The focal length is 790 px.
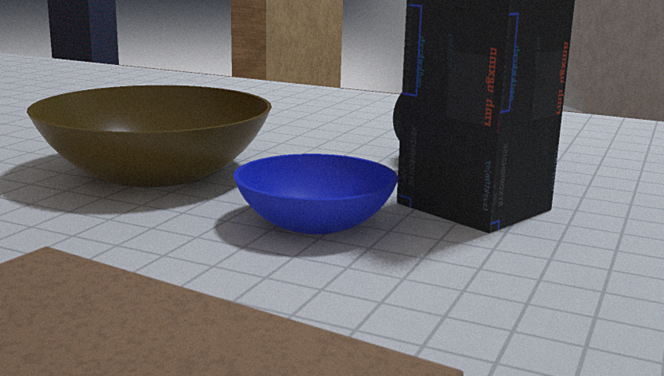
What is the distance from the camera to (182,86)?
2.141ft

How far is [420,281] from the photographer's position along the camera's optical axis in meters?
0.407

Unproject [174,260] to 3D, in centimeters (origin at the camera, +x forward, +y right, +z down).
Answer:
(42.6, -8.5, 3.9)

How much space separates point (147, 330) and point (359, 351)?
0.239 feet

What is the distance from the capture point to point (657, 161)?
0.650 m

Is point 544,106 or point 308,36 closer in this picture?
point 544,106

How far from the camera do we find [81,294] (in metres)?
0.293

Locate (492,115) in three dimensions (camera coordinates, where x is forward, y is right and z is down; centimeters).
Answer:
(45.8, 9.3, -4.2)

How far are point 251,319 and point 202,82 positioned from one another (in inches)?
28.21

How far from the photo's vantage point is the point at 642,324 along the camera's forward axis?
36.6cm

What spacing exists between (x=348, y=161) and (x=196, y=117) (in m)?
0.178

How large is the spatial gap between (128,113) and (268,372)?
43.8 cm

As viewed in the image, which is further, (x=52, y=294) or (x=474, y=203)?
(x=474, y=203)

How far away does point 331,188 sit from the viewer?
520mm

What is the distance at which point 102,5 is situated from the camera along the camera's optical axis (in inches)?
67.60

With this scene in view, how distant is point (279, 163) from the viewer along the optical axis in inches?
20.44

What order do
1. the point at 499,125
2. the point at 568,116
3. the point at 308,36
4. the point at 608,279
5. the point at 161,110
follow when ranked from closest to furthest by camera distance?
the point at 608,279
the point at 499,125
the point at 161,110
the point at 568,116
the point at 308,36

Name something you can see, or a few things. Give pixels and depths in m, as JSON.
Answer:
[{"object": "bowl", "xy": [150, 113], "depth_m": 0.646}]
